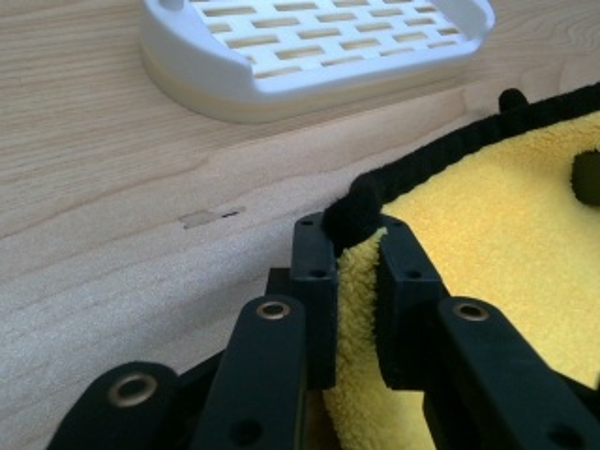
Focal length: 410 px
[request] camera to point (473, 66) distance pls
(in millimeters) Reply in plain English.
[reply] Along the camera's viewing axis, point (473, 66) is 214 millimeters out.
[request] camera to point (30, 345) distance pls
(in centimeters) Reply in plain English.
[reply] Along the camera's viewing axis, point (30, 345) is 9.0 centimeters out.
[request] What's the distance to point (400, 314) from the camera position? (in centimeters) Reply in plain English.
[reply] Relative to the camera, point (400, 314) sits at a depth of 7.4 centimeters.
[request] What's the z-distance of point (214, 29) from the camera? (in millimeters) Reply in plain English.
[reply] Point (214, 29) sits 147 millimeters from the camera.
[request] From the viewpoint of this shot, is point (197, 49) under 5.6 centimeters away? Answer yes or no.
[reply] no
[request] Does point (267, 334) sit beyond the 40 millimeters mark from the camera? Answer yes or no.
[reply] yes
